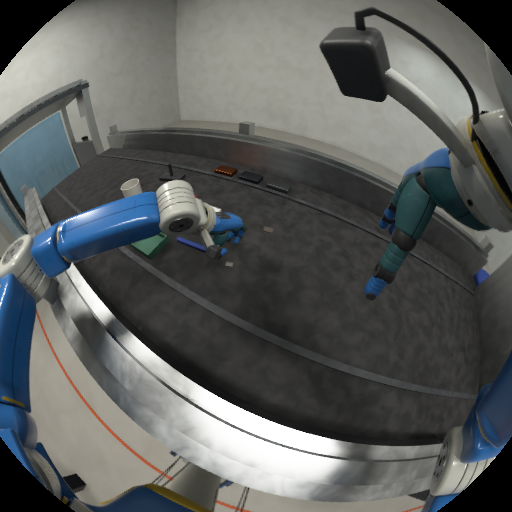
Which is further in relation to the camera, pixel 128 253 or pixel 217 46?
pixel 217 46

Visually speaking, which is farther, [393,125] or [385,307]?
[393,125]

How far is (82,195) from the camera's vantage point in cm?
76.8

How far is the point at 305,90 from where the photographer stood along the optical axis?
3065mm

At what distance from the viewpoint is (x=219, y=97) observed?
396.5 cm

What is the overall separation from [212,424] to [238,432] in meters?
0.038

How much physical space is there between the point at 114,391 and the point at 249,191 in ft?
2.599

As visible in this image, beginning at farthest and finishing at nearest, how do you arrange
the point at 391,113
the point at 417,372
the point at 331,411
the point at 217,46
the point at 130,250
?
the point at 217,46
the point at 391,113
the point at 130,250
the point at 417,372
the point at 331,411

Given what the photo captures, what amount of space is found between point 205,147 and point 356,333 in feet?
3.631

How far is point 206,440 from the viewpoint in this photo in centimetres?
16.6

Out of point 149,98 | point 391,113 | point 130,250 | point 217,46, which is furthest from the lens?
point 149,98

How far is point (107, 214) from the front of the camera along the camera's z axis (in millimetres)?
218

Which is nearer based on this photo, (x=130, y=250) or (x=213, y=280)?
(x=213, y=280)

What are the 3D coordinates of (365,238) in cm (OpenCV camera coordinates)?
(42.5, -6.8, 64.7)

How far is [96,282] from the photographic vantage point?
46.1cm

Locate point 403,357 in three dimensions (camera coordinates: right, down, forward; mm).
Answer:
(428, 295, 373)

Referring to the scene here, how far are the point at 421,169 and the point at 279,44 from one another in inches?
207.23

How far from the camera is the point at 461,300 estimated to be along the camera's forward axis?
1.568 feet

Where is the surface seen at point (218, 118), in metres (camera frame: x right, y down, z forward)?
(-1.120, -4.105, 4.524)

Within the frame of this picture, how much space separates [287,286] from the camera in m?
0.508

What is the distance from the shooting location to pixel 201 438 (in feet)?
0.547

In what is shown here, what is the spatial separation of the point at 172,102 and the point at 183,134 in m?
5.816

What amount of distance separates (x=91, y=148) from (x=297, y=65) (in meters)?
4.368
